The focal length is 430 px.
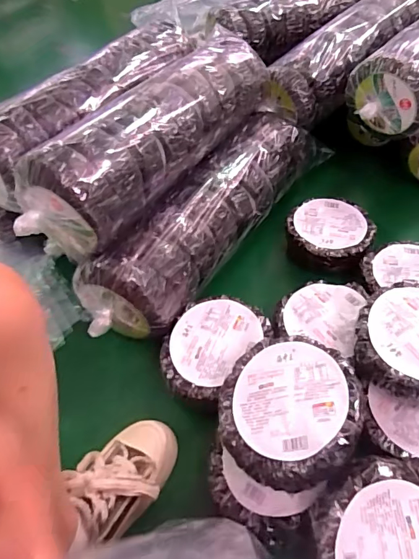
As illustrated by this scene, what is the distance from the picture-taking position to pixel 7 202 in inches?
34.57

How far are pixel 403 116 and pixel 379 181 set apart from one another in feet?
0.877

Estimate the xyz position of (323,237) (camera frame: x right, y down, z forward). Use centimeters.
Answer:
(23.3, -8.6, 85.4)

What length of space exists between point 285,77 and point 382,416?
2.466 feet

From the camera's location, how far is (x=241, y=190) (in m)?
0.858

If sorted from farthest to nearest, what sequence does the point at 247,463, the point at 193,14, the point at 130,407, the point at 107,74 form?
the point at 193,14 > the point at 107,74 > the point at 130,407 > the point at 247,463

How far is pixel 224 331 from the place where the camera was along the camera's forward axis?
0.759 metres

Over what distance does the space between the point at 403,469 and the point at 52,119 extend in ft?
2.717

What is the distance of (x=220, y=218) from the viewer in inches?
32.27

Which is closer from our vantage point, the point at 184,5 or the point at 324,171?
the point at 324,171

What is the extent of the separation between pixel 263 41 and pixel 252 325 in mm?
803

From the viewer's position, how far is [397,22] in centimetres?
101.9

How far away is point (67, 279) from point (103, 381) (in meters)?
0.262

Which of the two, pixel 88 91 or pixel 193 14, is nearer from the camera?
pixel 88 91

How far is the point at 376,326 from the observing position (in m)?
0.638

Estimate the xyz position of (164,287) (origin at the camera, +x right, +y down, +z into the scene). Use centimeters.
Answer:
(-7.1, 0.8, 74.1)

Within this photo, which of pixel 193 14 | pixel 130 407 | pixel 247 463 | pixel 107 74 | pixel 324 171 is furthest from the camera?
pixel 193 14

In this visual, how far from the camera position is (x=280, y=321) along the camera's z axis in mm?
764

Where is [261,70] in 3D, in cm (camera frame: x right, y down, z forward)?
(12.1, -49.8, 94.7)

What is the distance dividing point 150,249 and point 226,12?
74.7 centimetres

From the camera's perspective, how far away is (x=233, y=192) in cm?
84.4

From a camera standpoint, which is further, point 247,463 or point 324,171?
point 324,171

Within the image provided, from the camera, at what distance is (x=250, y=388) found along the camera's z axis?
62.4cm
